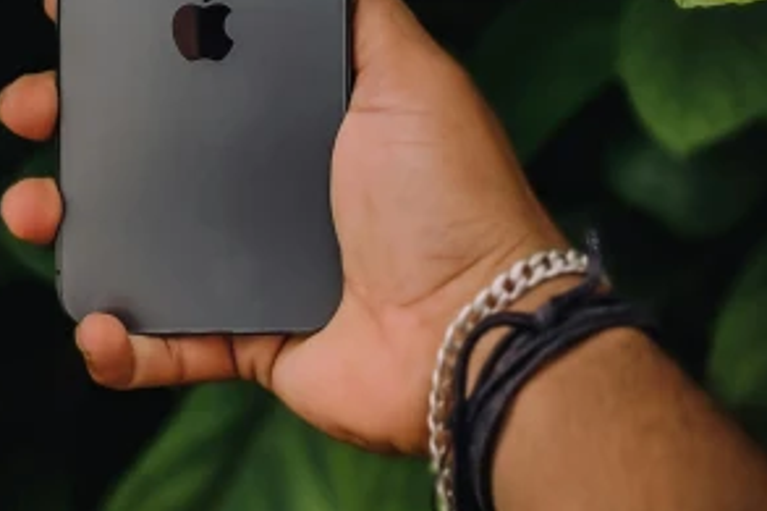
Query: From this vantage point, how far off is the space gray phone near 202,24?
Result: 61.6 cm
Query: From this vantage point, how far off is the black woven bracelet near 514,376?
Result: 56.2 cm
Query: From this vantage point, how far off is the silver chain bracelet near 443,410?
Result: 57.6 cm
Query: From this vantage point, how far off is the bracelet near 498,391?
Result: 56.2 cm
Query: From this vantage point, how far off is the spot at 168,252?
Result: 60.9 cm
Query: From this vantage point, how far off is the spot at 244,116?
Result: 61.3 cm
